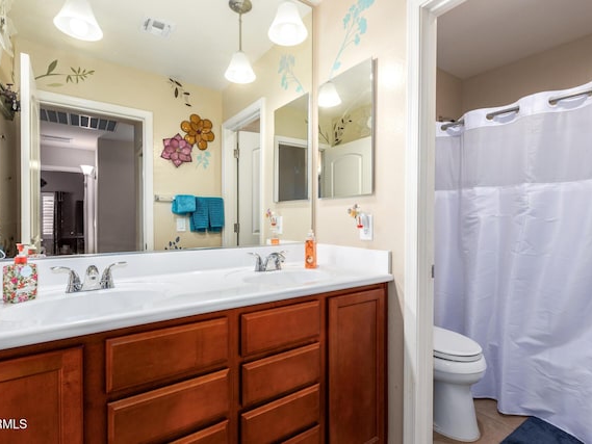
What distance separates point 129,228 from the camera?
1.33m

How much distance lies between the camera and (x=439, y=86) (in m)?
2.70

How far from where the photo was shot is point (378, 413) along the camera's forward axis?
1.42m

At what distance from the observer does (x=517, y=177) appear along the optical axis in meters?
1.93

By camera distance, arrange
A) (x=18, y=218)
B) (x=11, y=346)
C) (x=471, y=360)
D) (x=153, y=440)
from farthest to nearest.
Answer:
(x=471, y=360) → (x=18, y=218) → (x=153, y=440) → (x=11, y=346)

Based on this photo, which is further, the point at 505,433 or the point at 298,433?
the point at 505,433

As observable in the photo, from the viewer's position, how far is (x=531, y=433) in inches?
67.0

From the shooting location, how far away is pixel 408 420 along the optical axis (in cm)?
137

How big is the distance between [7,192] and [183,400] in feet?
3.14

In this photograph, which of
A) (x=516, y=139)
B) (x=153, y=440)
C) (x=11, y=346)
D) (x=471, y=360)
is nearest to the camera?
(x=11, y=346)

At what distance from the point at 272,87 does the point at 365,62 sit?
21.0 inches

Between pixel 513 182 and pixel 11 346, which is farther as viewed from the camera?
pixel 513 182

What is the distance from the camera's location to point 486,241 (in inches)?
81.1

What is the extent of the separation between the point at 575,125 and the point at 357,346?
1.64 meters

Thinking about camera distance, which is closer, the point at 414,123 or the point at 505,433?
the point at 414,123

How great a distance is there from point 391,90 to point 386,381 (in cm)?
131

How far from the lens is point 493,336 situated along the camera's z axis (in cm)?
204

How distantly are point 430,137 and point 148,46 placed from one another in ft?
4.19

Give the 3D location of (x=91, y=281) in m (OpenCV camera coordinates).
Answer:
(-0.74, 0.21, 1.12)

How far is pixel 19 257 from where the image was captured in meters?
0.96

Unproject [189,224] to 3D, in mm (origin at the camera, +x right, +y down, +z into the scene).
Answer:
(-507, 10, 1498)

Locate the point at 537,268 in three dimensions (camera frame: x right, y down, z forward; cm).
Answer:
(138, 27, 186)

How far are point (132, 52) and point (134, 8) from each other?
184 mm
